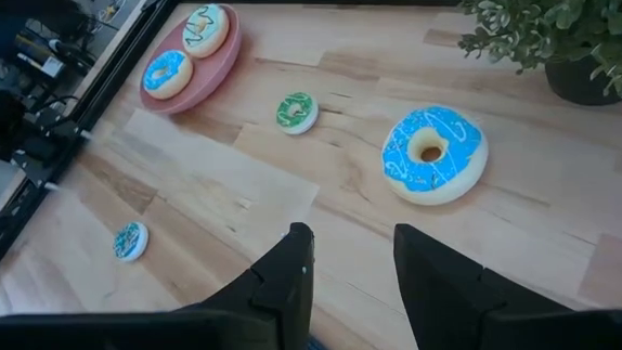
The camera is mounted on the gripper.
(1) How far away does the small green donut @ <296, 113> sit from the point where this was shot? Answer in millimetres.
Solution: Maybe 378 millimetres.
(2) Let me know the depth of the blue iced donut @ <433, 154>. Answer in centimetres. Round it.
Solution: 29 centimetres from the camera.
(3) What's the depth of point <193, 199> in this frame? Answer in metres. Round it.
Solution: Estimated at 0.43 metres.
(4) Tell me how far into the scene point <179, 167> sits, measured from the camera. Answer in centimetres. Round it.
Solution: About 47 centimetres from the camera.
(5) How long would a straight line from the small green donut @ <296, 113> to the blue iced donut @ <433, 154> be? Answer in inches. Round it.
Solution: It comes to 6 inches.
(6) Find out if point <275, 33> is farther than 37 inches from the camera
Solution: no
